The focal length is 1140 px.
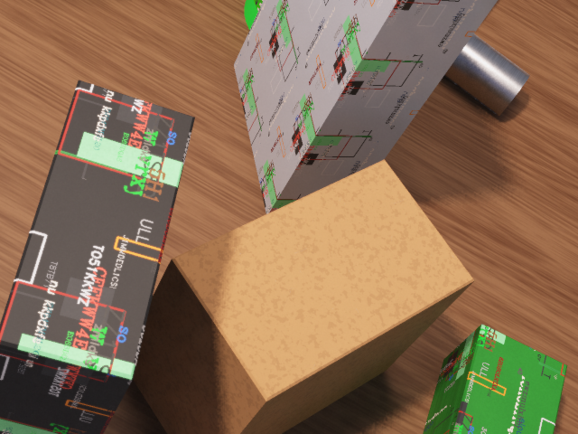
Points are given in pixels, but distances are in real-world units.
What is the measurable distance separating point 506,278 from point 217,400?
0.652 feet

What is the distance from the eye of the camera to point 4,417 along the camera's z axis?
1.060 feet

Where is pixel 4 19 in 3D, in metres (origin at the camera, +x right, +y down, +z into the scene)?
(-0.133, -0.092, 0.536)

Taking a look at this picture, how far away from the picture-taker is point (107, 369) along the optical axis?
29.0 cm

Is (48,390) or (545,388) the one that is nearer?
(48,390)

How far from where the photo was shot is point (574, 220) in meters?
0.589

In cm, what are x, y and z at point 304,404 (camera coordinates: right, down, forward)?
(0.6, 7.3, 44.2)

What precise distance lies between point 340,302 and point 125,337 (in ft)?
0.421

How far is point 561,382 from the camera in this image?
0.485m

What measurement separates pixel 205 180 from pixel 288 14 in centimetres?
8.6

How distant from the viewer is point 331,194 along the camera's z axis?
0.432 meters

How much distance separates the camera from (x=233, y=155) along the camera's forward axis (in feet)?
1.770

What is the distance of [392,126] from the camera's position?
478mm

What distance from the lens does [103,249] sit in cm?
30.7

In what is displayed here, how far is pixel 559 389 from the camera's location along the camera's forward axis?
48.3 cm

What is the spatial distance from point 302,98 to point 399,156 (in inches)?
4.01

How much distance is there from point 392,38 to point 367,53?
1.2cm

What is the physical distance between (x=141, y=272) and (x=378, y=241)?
142mm

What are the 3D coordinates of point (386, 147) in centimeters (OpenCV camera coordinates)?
(4.2, -3.0, 49.3)
